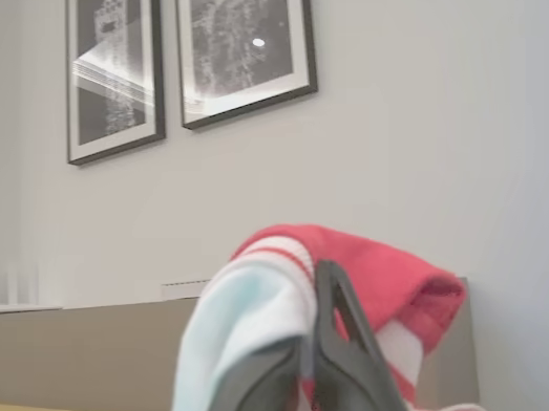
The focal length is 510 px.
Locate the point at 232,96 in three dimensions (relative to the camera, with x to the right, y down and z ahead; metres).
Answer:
(-0.104, -0.273, 1.326)

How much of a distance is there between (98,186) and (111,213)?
111 mm

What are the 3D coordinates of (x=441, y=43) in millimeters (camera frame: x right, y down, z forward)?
(348, -338, 1072)

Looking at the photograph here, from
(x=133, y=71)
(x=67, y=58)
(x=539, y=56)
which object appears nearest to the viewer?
(x=539, y=56)

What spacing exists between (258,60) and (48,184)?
2.982 ft

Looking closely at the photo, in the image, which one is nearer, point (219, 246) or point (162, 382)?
point (162, 382)

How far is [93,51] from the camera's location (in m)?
1.67

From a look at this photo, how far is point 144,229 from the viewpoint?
4.896 ft

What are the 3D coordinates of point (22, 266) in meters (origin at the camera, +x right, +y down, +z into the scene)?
(-0.858, 0.211, 1.785)

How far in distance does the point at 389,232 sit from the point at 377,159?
0.534 feet

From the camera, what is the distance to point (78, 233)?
1.65 meters

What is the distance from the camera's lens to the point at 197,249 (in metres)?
1.37

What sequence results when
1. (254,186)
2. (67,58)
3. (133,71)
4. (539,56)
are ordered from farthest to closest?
(67,58), (133,71), (254,186), (539,56)

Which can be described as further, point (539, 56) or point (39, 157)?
point (39, 157)

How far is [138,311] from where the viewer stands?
3.657 ft

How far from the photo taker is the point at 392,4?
1148 mm

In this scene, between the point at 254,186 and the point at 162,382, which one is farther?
the point at 254,186

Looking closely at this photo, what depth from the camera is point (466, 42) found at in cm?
104.1

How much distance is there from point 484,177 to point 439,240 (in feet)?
0.49

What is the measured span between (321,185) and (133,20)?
0.82 meters

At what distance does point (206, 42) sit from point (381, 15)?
0.48 metres

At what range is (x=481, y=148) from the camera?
99.8 centimetres

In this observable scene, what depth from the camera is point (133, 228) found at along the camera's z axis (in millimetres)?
1517
